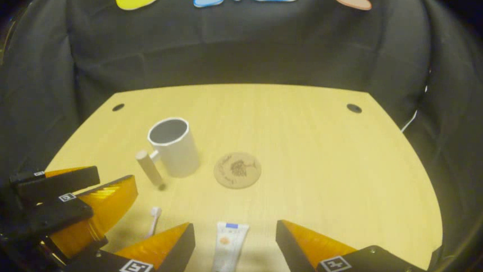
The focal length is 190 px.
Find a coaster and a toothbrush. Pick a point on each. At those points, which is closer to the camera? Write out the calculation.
Coaster: at (237, 168), depth ≈ 35.2 cm
Toothbrush: at (155, 209), depth ≈ 28.9 cm
Comparison: 28.9 < 35.2
Closer: toothbrush
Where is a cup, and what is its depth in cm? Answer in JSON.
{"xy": [169, 136], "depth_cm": 33.2}
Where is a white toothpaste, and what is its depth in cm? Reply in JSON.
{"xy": [229, 231], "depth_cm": 25.4}
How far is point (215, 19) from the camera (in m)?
0.47
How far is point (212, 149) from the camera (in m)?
0.40
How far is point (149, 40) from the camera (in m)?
0.57
